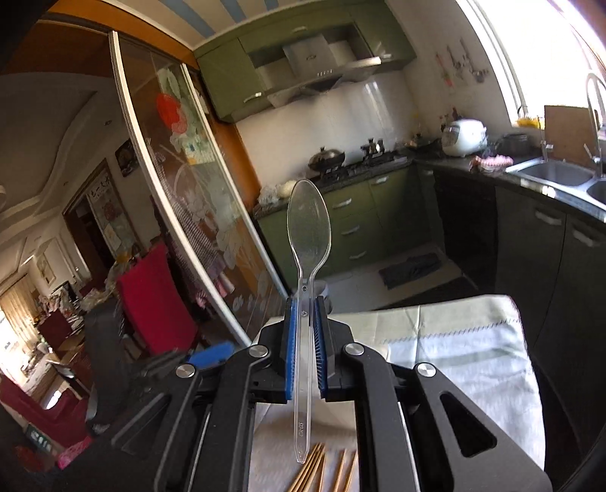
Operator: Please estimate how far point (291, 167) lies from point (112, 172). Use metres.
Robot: 2.30 m
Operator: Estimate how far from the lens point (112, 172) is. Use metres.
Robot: 2.11 m
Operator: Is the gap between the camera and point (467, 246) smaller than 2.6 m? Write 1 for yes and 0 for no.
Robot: 1
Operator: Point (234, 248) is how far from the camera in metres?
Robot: 1.34 m
